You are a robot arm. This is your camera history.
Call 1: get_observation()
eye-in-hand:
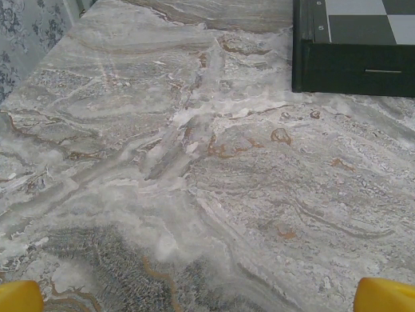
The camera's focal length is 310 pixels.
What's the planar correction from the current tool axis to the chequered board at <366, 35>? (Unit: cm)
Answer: 11.5 cm to the right; 7.0 cm up.
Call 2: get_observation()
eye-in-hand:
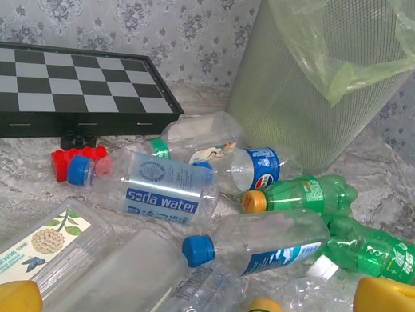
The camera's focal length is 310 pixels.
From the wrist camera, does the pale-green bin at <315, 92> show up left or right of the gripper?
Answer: Right.
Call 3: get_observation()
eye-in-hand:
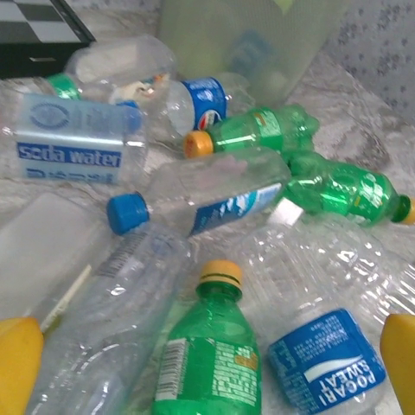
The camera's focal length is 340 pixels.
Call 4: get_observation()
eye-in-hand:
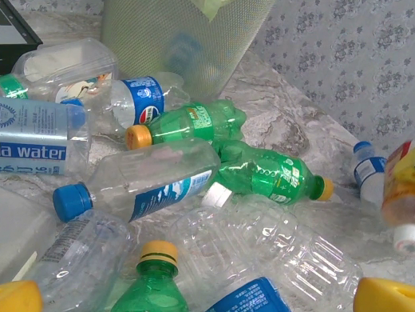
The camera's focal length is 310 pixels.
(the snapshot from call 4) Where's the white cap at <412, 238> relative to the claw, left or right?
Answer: Right.
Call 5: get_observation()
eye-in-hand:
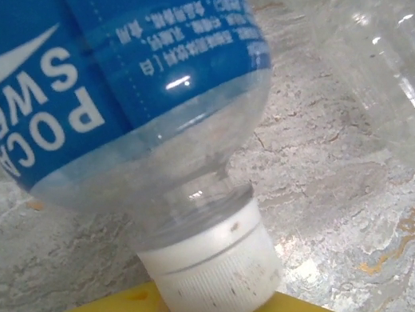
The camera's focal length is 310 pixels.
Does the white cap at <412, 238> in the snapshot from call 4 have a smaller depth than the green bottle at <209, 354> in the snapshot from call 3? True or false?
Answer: False.
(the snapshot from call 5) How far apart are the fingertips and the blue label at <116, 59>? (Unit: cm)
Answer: 7.1 cm.
